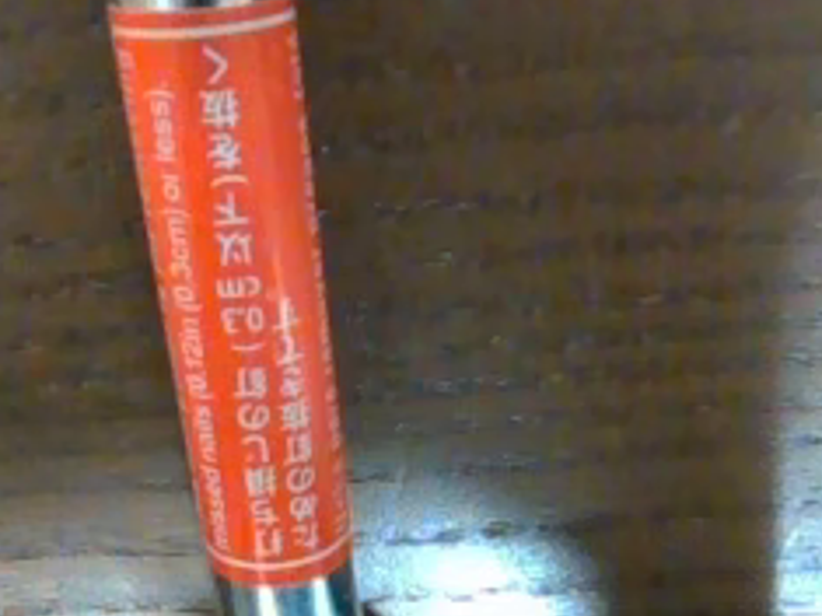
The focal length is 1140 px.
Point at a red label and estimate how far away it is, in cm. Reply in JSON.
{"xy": [208, 61], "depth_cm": 6.4}
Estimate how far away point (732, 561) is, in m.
0.086
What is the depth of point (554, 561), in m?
0.086
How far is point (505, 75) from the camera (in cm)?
7.0
